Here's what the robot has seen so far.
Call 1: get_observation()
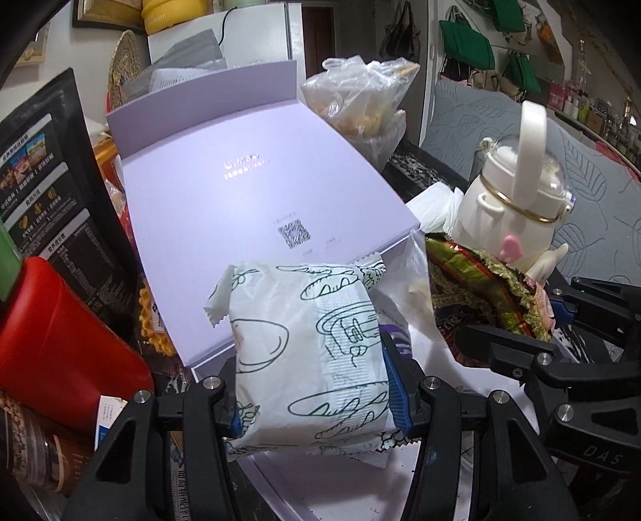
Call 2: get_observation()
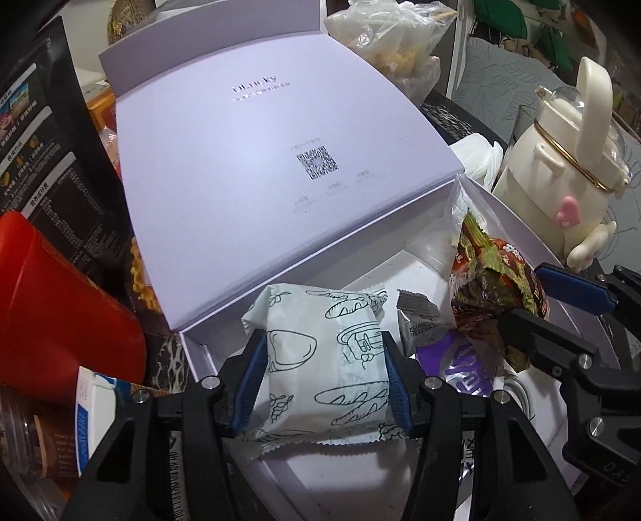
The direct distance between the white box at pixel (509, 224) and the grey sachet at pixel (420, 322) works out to 0.11m.
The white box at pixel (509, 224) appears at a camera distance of 0.14m.
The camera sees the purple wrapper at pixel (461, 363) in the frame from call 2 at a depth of 0.10m.
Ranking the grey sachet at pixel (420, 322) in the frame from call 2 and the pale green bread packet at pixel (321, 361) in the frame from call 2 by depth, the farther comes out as the grey sachet.
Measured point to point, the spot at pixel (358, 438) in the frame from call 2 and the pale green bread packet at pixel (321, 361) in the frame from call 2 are 0.05m apart.
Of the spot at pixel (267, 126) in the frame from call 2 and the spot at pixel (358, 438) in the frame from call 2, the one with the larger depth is the spot at pixel (267, 126) in the frame from call 2.
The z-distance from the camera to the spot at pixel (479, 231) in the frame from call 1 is 0.16m.
